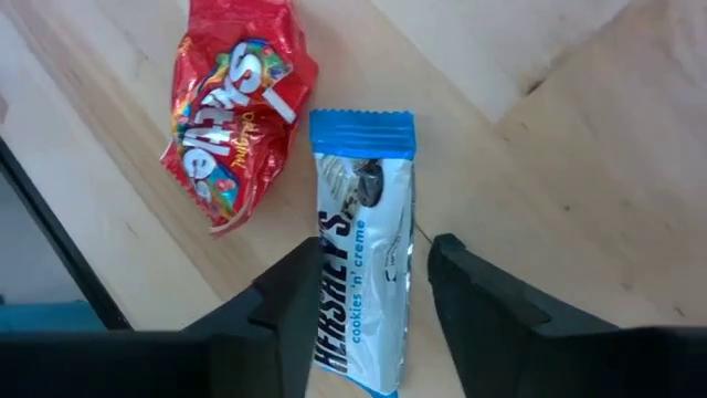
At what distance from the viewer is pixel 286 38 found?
9.4 centimetres

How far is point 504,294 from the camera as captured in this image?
7.0cm

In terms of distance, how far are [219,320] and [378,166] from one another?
5.1 centimetres

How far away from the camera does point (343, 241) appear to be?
98mm

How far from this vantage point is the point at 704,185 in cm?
8.3

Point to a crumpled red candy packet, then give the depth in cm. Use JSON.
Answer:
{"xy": [231, 111], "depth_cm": 9.6}

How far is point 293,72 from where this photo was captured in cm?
9.4

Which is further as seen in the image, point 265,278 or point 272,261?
point 272,261

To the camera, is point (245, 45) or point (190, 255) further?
point (190, 255)

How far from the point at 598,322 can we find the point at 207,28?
110mm

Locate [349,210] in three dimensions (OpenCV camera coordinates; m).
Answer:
(0.000, 0.004, 0.095)

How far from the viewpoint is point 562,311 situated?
6.3cm

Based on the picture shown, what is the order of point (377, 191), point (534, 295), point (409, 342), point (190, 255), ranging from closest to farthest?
point (534, 295)
point (377, 191)
point (409, 342)
point (190, 255)

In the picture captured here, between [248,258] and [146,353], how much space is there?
98 millimetres

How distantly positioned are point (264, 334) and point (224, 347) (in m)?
0.016

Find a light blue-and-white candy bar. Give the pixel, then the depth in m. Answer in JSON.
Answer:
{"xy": [359, 210], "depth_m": 0.095}

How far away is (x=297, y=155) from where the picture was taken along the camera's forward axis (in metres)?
0.114

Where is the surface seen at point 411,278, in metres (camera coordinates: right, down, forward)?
(0.019, 0.025, 0.111)

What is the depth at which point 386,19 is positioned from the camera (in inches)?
4.02
